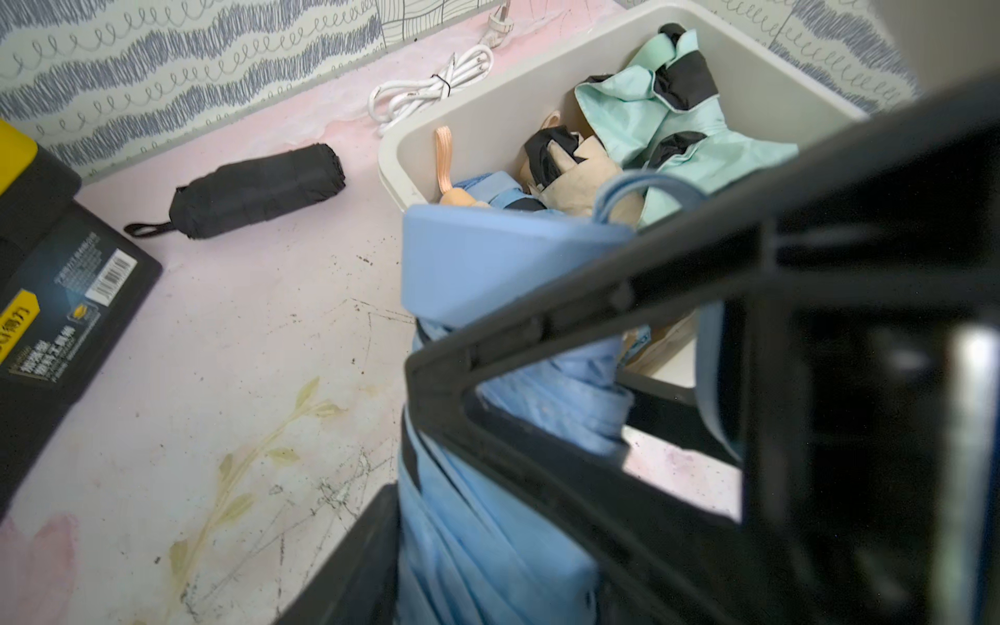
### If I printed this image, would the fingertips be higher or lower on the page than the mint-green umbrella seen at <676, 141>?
In the image, the fingertips appear lower than the mint-green umbrella seen at <676, 141>.

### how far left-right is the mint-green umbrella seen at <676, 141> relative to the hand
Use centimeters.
That's 13.7cm to the right.

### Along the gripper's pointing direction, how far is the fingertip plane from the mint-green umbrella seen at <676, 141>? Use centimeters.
About 22.2cm along the axis.

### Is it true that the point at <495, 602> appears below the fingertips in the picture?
Yes.

